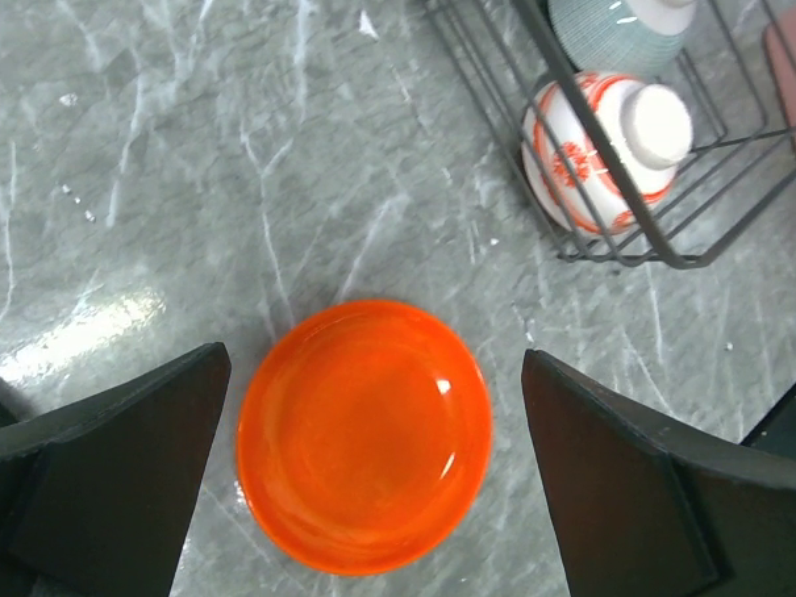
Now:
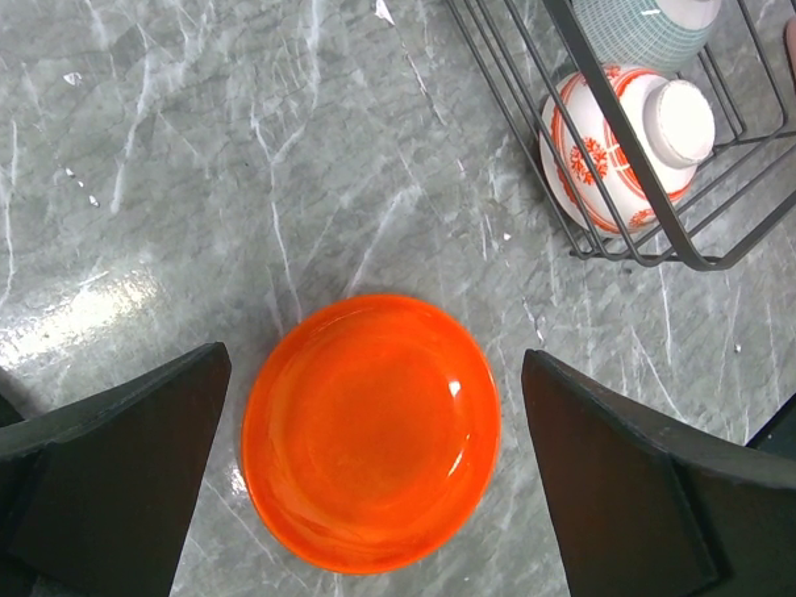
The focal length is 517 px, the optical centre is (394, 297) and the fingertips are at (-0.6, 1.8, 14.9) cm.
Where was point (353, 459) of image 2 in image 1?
[346, 462]
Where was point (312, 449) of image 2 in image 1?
[306, 453]
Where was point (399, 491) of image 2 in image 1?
[393, 493]
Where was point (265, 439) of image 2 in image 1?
[259, 444]
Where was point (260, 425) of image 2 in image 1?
[255, 430]
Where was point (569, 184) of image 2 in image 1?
[552, 189]
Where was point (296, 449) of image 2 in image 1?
[290, 453]
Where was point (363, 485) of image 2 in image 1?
[357, 488]
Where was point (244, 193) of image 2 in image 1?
[235, 206]
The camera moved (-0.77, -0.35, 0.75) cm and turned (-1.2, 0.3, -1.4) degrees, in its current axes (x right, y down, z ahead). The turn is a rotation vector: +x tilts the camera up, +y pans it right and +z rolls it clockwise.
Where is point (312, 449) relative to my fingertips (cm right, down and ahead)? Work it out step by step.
In image 1: (306, 453)
Lens distortion: small
With the camera's turn undone = (306, 453) rotated by (1.2, -0.3, 1.4) degrees = (300, 439)
Shift in x = 300 − 312 = -12 px
Pixels from centre = 300 − 394 = -94 px
Depth = (focal length × move right − pixels from centre × move ahead) ÷ shift = (517 × (-0.77) − (-94) × 0.75) ÷ (-12) = (-398.09 − (-70.5)) ÷ (-12) = -327.59 ÷ (-12) = 27.3 cm
Right of the camera = (x − centre x) × depth ÷ focal length = (312 − 394) × 27.3 ÷ 517 = -4.3 cm
Down from the camera = (y − centre y) × depth ÷ focal length = (449 − 297) × 27.3 ÷ 517 = 8.0 cm
Offset = (right, down, depth) − fingertips = (-4.3, 8.0, 27.3) − (-0.6, 1.8, 14.9) = (-3.7, 6.2, 12.4) cm
Between the fingers? no
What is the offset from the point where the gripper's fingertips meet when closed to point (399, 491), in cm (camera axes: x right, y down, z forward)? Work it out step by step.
In image 1: (393, 493)
Lens distortion: small
With the camera's turn undone = (393, 493) rotated by (1.2, -0.3, 1.4) degrees = (386, 481)
Shift in x = 386 − 399 = -13 px
Pixels from centre = 386 − 394 = -8 px
Depth = (focal length × move right − pixels from centre × move ahead) ÷ shift = (517 × (-0.77) − (-8) × 0.75) ÷ (-13) = (-398.09 − (-6)) ÷ (-13) = -392.09 ÷ (-13) = 30.2 cm
Right of the camera = (x − centre x) × depth ÷ focal length = (399 − 394) × 30.2 ÷ 517 = 0.3 cm
Down from the camera = (y − centre y) × depth ÷ focal length = (491 − 297) × 30.2 ÷ 517 = 11.3 cm
Offset = (right, down, depth) − fingertips = (0.3, 11.3, 30.2) − (-0.6, 1.8, 14.9) = (0.9, 9.5, 15.3) cm
Between the fingers? no
